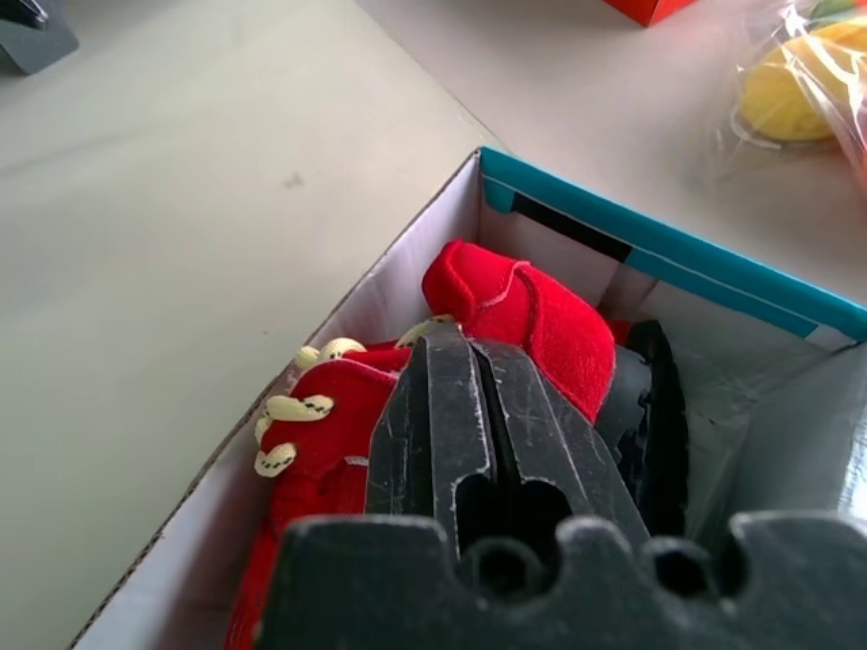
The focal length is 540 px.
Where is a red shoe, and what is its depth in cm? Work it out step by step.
Position in the image: (520, 309)
Opposite edges: (437, 257), (610, 375)
Span in the image = √((610 − 437)² + (375 − 257)²) = 209 px
True span ≈ 5.5 cm
Depth = focal length × true span / span in the image = 540 × 5.5 / 209 = 14.2 cm
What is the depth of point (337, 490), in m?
0.14
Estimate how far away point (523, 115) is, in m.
0.31
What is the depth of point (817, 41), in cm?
23.2
